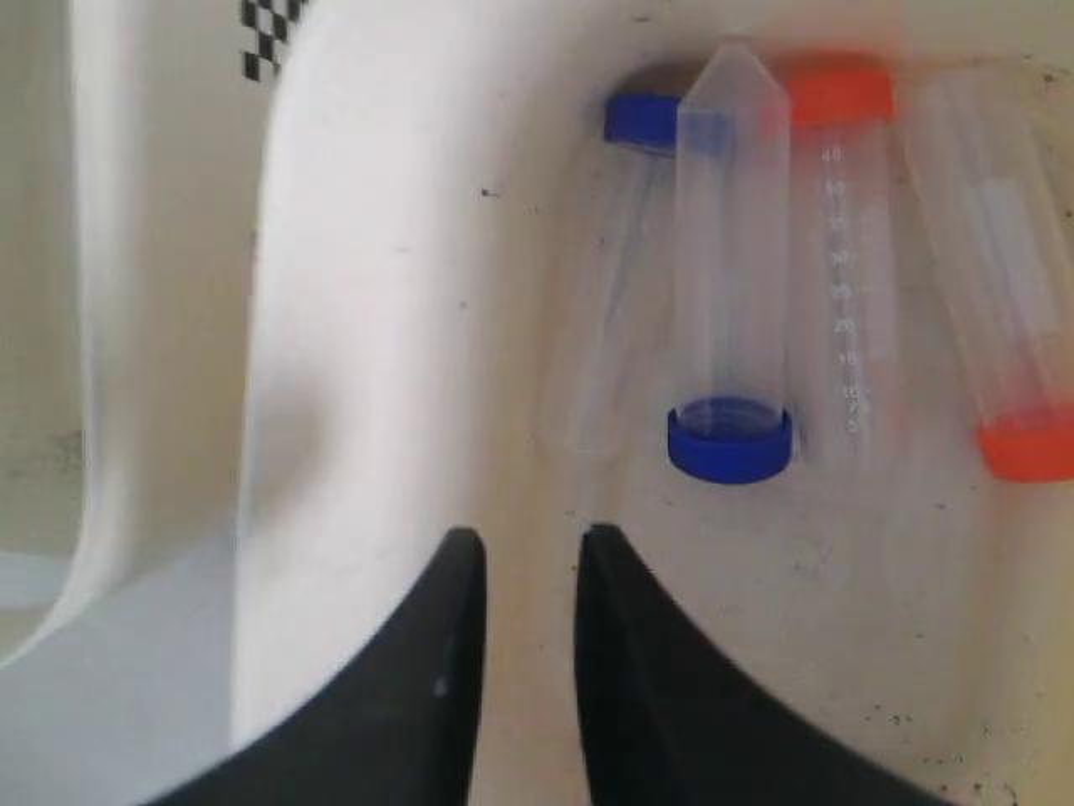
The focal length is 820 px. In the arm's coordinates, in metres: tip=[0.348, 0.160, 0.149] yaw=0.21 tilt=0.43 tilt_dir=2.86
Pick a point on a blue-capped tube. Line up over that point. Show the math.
Blue-capped tube: pixel (730, 321)
Going straight down, the gripper lands at: (687, 424)
Offset right in the image ≈ 0.007 m
Offset up in the image ≈ 0.027 m
Image right, in the arm's axes = (cos(yaw), sin(yaw)) = (cos(0.21), sin(0.21)) = (0.978, 0.208)
Image up, in the arm's axes = (-sin(yaw), cos(yaw)) = (-0.208, 0.978)
Move = offset right × image right + offset up × image up = 0.007 × (0.978, 0.208) + 0.027 × (-0.208, 0.978) = (0.001, 0.028) m
Target = tip + move = (0.348, 0.160) + (0.001, 0.028) = (0.349, 0.188) m
Distance to move = √(0.001² + 0.028²) = 0.028 m
Already lined up (within 0.02 m)? 0.028 ≥ 0.02, so no
